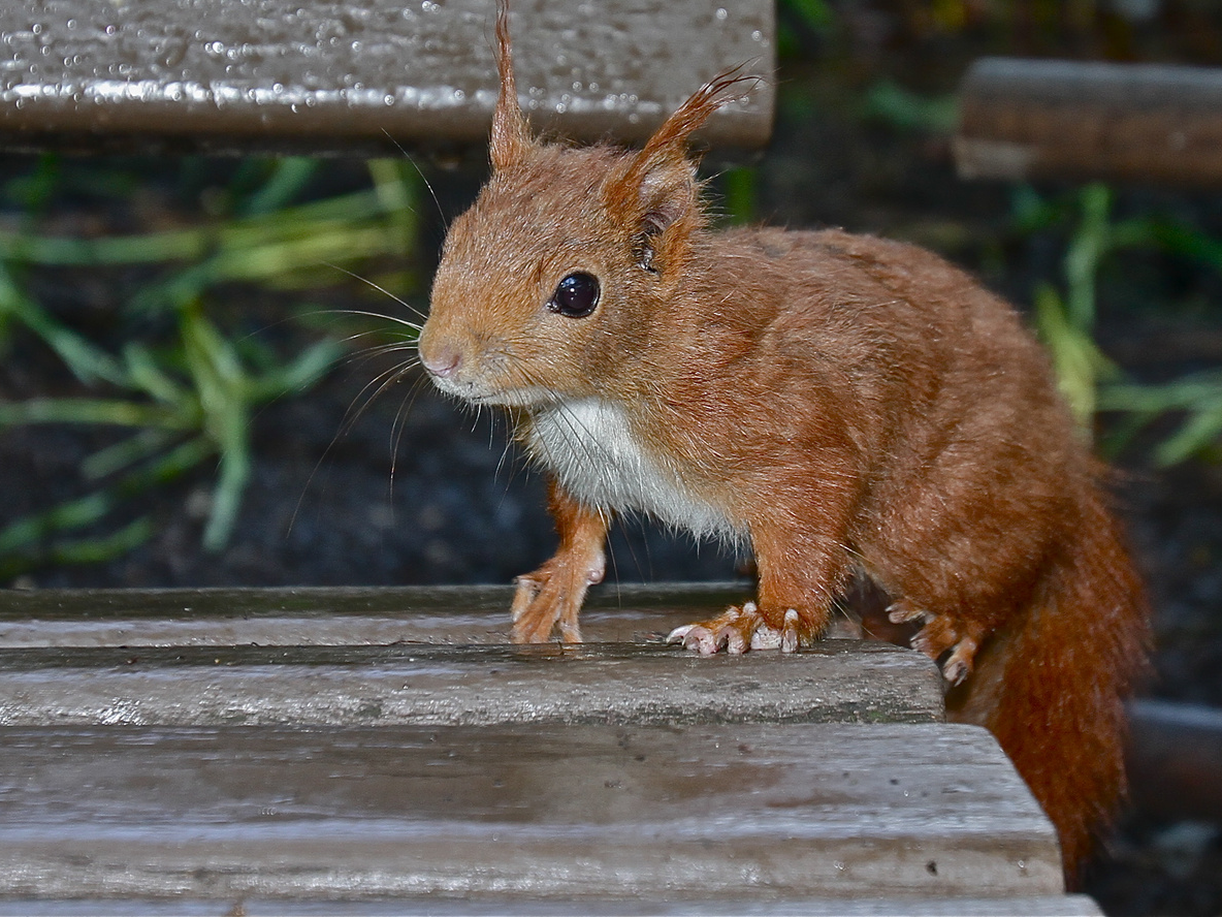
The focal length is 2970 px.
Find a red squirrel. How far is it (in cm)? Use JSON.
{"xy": [795, 437], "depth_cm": 59.1}
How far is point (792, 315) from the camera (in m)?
0.603
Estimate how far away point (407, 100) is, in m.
0.622
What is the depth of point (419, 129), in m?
0.625
